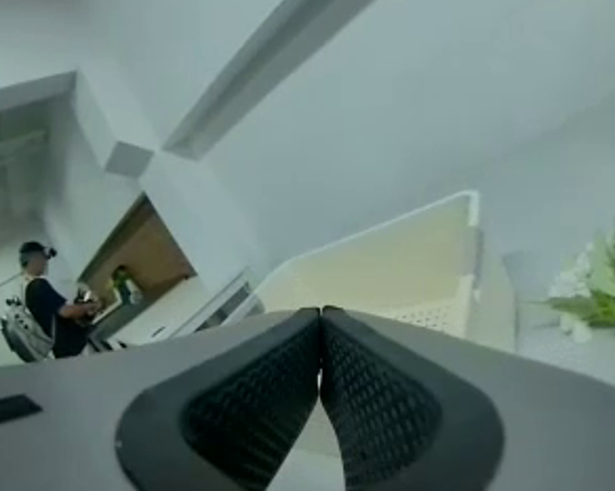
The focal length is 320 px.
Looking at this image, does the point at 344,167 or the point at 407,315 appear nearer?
the point at 407,315

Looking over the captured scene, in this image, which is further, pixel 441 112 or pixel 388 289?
pixel 441 112

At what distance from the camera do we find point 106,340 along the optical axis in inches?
86.67

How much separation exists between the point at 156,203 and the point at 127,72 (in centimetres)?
77.8

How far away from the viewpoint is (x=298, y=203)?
145.9cm

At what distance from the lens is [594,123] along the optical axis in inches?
19.86

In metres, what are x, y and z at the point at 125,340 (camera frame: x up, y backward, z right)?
(-0.514, -1.550, -0.904)

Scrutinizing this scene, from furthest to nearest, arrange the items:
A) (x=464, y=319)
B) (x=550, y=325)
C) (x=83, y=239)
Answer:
(x=83, y=239)
(x=550, y=325)
(x=464, y=319)

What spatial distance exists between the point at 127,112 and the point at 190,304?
3.440 ft

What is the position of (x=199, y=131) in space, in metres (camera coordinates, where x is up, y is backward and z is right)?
(0.575, -1.562, -0.584)

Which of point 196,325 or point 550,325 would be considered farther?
point 196,325

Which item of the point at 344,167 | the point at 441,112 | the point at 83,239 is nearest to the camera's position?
the point at 441,112

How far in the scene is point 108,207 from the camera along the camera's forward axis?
2641mm

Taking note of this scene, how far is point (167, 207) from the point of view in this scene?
178.7cm

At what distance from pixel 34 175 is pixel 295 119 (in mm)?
4795

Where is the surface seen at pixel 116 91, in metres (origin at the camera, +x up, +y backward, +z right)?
(0.773, -1.458, -1.065)

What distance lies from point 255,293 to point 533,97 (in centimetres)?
89.7

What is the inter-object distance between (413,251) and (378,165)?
775 millimetres

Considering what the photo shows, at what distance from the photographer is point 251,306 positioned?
1.674 ft

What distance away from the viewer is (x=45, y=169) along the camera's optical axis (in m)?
3.49

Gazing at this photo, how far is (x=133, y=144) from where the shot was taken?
1.50 meters

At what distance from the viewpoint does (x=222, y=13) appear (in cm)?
93.9

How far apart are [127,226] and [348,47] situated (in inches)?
106.00
